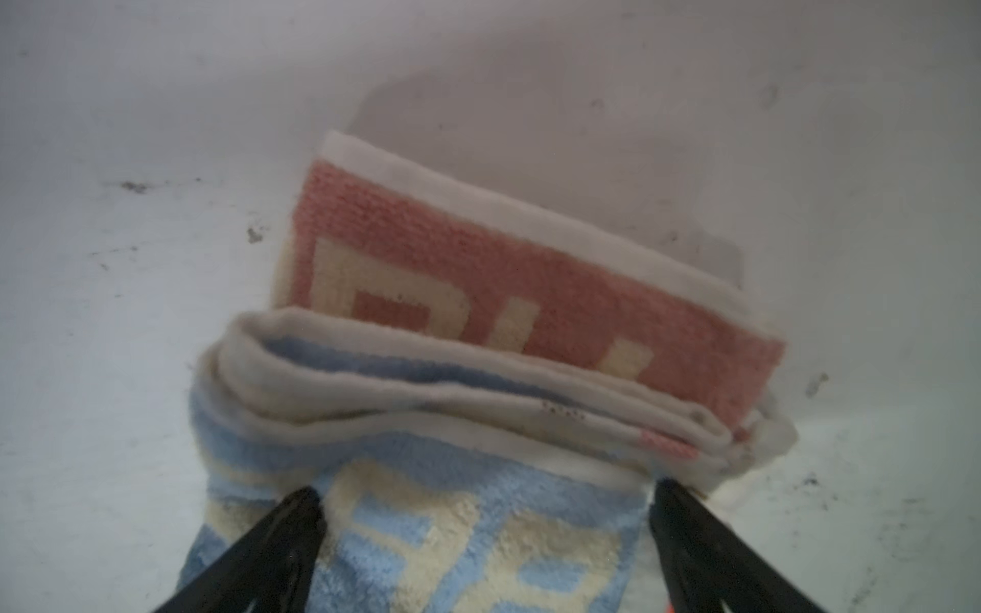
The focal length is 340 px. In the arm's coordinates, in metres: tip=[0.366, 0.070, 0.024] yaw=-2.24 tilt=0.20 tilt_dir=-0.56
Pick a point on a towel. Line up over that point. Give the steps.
Towel: pixel (478, 518)
Spot straight below the gripper: (489, 498)
Offset right in the picture ≈ -0.002 m
Offset up in the picture ≈ 0.005 m (as if seen from straight overhead; perspective puts the point's pixel below the landing spot)
Picture right, in the arm's axes = (cos(yaw), sin(yaw)) = (cos(-2.24), sin(-2.24)) = (-0.620, -0.784)
Picture up, in the arm's axes = (-sin(yaw), cos(yaw)) = (0.784, -0.620)
Move = offset right × picture right + offset up × picture up = -0.002 × (-0.620, -0.784) + 0.005 × (0.784, -0.620) = (0.005, -0.002) m
Goal = tip + move = (0.366, 0.070) + (0.005, -0.002) = (0.371, 0.068) m
Length of the move = √(0.005² + (-0.002)²) = 0.005 m
Lined up to begin with (within 0.02 m)? 0.005 < 0.02, so yes
